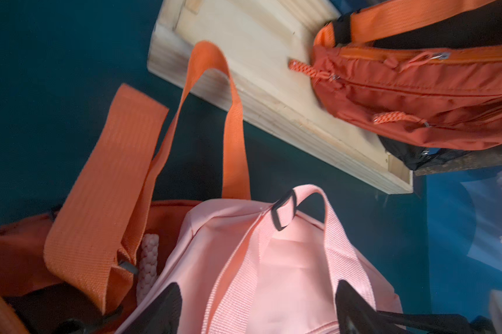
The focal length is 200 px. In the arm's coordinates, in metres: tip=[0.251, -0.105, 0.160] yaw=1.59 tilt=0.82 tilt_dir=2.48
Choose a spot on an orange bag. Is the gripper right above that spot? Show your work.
Orange bag: at (457, 98)
Spot straight below the gripper: (183, 236)
Gap right in the picture ≈ 0.283 m
Gap up in the picture ≈ 0.155 m
Picture right, in the arm's axes = (cos(yaw), sin(yaw)) = (cos(1.59), sin(1.59)) = (-0.019, 1.000)
Picture up, in the arm's axes = (-sin(yaw), cos(yaw)) = (-1.000, -0.019)
Move = gap right × picture right + gap up × picture up = 0.283 × (-0.019, 1.000) + 0.155 × (-1.000, -0.019) = (-0.160, 0.280) m
New position = tip + move = (0.251, -0.105) + (-0.160, 0.280) = (0.091, 0.175) m
Distance to move = √((-0.160)² + 0.280²) = 0.322 m
Lined up (within 0.02 m)? 0.322 ≥ 0.02, so no
